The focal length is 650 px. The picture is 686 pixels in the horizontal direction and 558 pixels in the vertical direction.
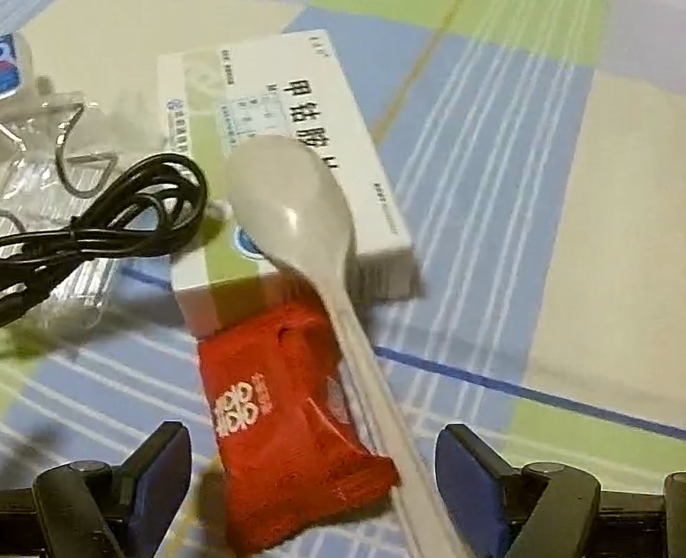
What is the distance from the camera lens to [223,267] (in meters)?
0.185

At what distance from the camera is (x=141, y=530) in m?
0.092

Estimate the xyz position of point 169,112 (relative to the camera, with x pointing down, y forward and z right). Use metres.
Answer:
(-0.060, 0.226, -0.062)

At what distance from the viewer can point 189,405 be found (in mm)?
188

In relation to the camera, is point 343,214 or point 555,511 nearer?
point 555,511

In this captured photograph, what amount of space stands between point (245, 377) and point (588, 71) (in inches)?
8.44

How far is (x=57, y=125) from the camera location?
0.205 m

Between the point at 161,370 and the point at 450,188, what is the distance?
0.120 meters

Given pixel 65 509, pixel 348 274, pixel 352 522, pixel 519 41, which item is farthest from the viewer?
pixel 519 41

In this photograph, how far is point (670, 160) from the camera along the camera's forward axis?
0.813 ft

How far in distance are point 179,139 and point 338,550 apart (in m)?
0.142

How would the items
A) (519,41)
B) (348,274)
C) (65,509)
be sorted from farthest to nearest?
(519,41) → (348,274) → (65,509)

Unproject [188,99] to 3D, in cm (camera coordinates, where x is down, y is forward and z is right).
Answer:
(-6.6, 23.0, -5.6)

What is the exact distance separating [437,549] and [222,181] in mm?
127

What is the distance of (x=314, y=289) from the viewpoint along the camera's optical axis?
18.3 cm

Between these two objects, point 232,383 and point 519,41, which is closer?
point 232,383

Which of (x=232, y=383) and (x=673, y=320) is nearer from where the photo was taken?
(x=232, y=383)

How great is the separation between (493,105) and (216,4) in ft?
0.501

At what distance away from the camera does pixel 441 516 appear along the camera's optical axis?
168 mm

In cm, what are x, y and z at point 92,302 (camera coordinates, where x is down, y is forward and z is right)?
(0.8, 21.0, -8.4)

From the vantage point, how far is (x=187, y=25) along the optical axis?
30.5 cm

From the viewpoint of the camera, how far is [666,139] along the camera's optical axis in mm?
255

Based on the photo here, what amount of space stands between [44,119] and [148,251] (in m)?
0.075
